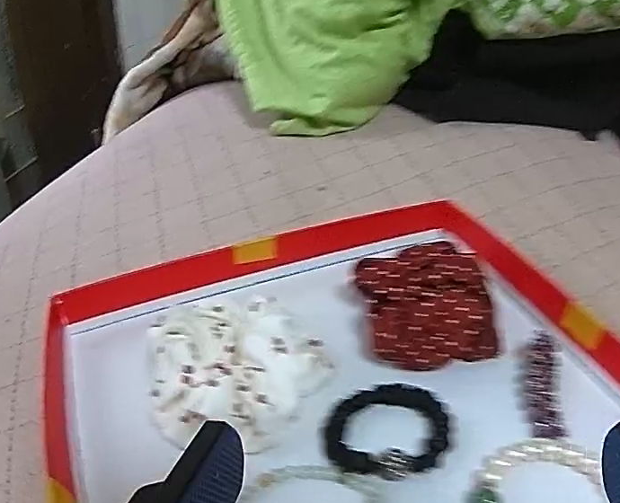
(1) How far does pixel (174,205) sit from pixel (17,204)? Report lengths in centimeters.
Solution: 55.3 centimeters
(2) which is nearer, pixel (520,92) or pixel (593,453)
Solution: Pixel (593,453)
(3) 30 centimeters — is pixel (174,205) closer than that to the camera?
Solution: No
(4) What depth does the camera see pixel (114,183) at? Report lengths in centimeters.
Solution: 47.6 centimeters
(5) Tell me the distance from the viewpoint to pixel (445,41). Report lengths in centimeters.
Solution: 53.7 centimeters
(6) What's farther from the viewpoint: pixel (17,204) or pixel (459,76)?
Solution: Pixel (17,204)
